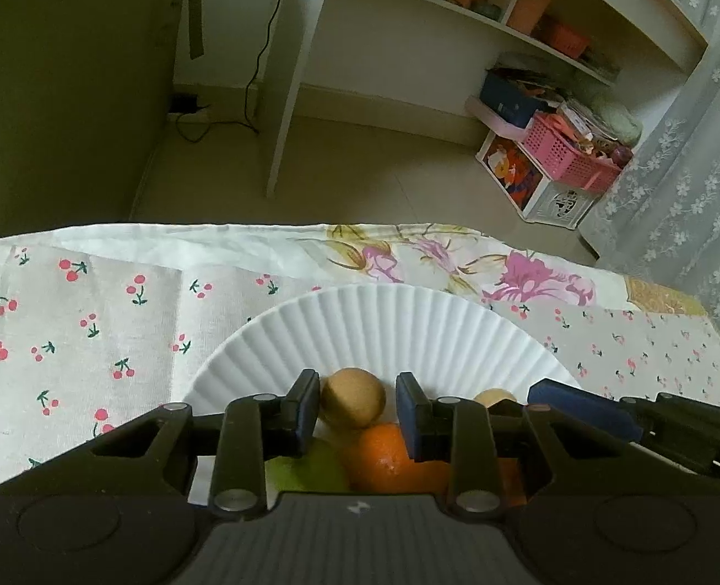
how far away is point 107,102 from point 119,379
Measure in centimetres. 33.5 centimetres
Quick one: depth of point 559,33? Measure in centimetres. 84.2 centimetres
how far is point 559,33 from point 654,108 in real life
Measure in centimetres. 34.0 centimetres
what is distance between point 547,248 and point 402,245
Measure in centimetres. 88.8 centimetres
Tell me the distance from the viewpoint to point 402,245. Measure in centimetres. 29.7 centimetres
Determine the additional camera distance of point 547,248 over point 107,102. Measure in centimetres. 69.6 centimetres
